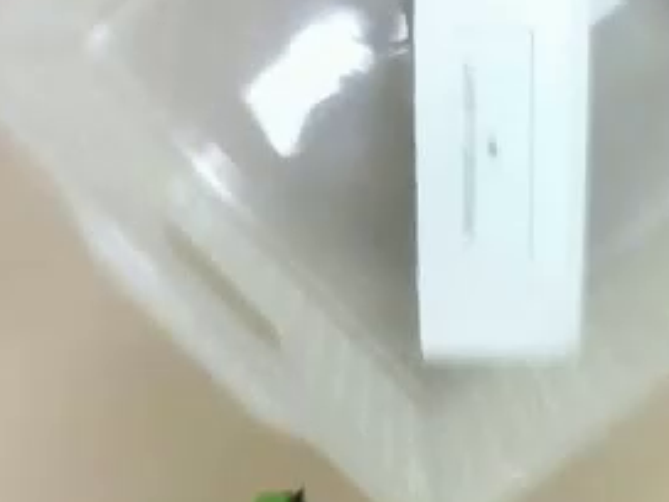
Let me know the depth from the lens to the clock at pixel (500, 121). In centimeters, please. About 22.8 centimeters
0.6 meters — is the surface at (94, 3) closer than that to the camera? Yes
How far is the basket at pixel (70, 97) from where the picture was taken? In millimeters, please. About 274 millimeters
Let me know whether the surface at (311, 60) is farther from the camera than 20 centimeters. Yes
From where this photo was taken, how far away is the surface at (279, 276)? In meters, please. About 0.322 meters
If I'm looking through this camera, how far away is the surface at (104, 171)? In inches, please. About 10.3 inches
